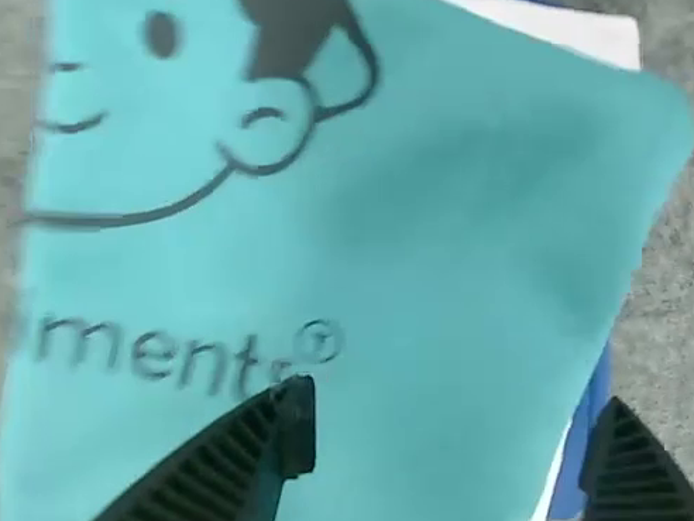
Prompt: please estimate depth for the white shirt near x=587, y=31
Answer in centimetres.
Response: 16.7

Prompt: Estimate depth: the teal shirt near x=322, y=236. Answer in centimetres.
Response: 16.5

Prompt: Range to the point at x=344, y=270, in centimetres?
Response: 16.5

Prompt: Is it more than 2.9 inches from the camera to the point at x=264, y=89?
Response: yes

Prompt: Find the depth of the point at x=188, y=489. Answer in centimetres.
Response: 9.5

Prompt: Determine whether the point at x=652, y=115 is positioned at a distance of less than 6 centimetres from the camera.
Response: no

